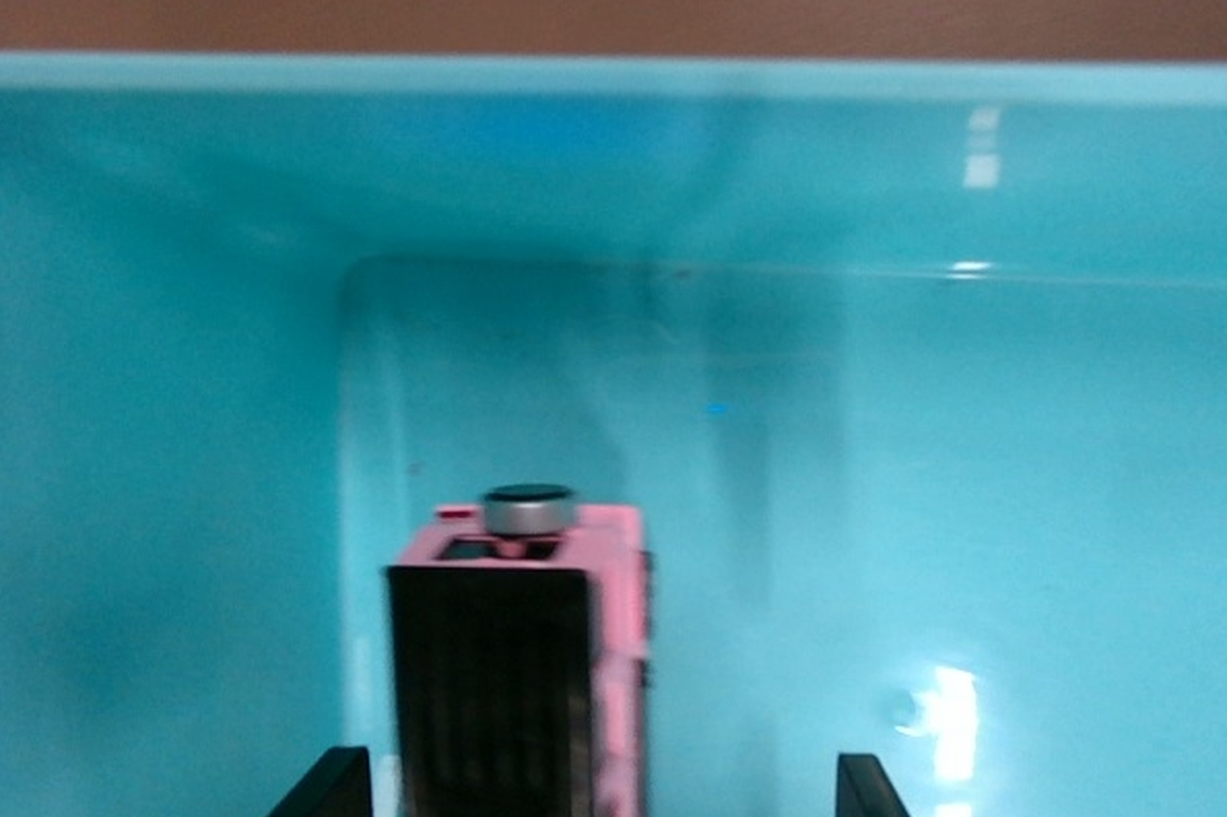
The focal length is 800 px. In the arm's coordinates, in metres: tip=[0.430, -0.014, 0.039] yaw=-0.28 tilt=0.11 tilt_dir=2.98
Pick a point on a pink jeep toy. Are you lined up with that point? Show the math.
Pink jeep toy: pixel (539, 735)
Spot straight below the gripper: (610, 770)
Offset right in the picture ≈ -0.008 m
Offset up in the picture ≈ 0.018 m
Picture right, in the arm's axes = (cos(yaw), sin(yaw)) = (cos(-0.28), sin(-0.28)) = (0.961, -0.276)
Picture up, in the arm's axes = (-sin(yaw), cos(yaw)) = (0.276, 0.961)
Move = offset right * picture right + offset up * picture up = -0.008 * (0.961, -0.276) + 0.018 * (0.276, 0.961) = (-0.003, 0.020) m
Goal = tip + move = (0.430, -0.014) + (-0.003, 0.020) = (0.427, 0.006) m
Distance to move = sqrt((-0.003)^2 + 0.020^2) = 0.02022 m
Lined up (within 0.02 m)? 0.02022 >= 0.02, so no
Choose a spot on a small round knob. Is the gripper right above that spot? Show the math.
Small round knob: pixel (528, 510)
Spot straight below the gripper: (610, 770)
Offset right in the picture ≈ -0.013 m
Offset up in the picture ≈ 0.056 m
Picture right, in the arm's axes = (cos(yaw), sin(yaw)) = (cos(-0.28), sin(-0.28)) = (0.961, -0.276)
Picture up, in the arm's axes = (-sin(yaw), cos(yaw)) = (0.276, 0.961)
Move = offset right * picture right + offset up * picture up = -0.013 * (0.961, -0.276) + 0.056 * (0.276, 0.961) = (0.003, 0.057) m
Goal = tip + move = (0.430, -0.014) + (0.003, 0.057) = (0.433, 0.043) m
Distance to move = sqrt(0.003^2 + 0.057^2) = 0.057 m
Lined up (within 0.02 m)? 0.057 >= 0.02, so no
